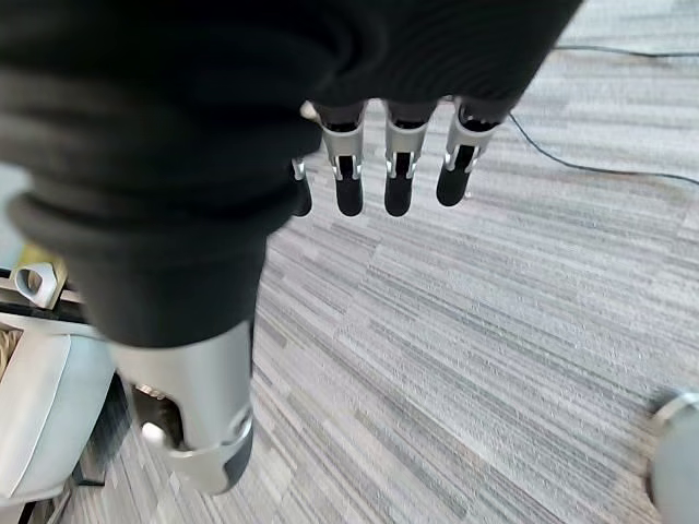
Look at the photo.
I want to know how far the spot at (321, 268) is from the camera.
1: 84.2 inches
2: 37.5 inches
3: 56.2 inches
=> 2
In this image, which is closer: the spot at (625, 374) or the spot at (32, 294)?
1: the spot at (32, 294)
2: the spot at (625, 374)
=> 2
what is the distance from camera to the spot at (569, 79) minus the distance to the spot at (584, 287)
1: 31.8 inches
2: 8.3 inches
3: 4.2 inches
4: 16.2 inches
=> 3
How much distance separates the camera from the spot at (682, 228)?
1: 10.9 inches
2: 5.9 inches
3: 37.7 inches
4: 20.3 inches
=> 4
So how far away from us is the spot at (122, 447) in this picture?
1: 29.7 inches
2: 53.0 inches
=> 2
Please estimate how far the spot at (569, 79) lies from the spot at (682, 228).
1: 25.7 inches
2: 14.4 inches
=> 2
I need the actual distance from the spot at (625, 374) to the spot at (32, 294), not the on-screen one.
1: 183.9 inches
2: 53.9 inches
3: 339.7 inches
4: 99.6 inches
=> 2
Distance of the spot at (122, 447) relative to the spot at (321, 268)?
1: 44.5 inches
2: 67.4 inches
3: 29.4 inches
4: 19.4 inches
=> 1
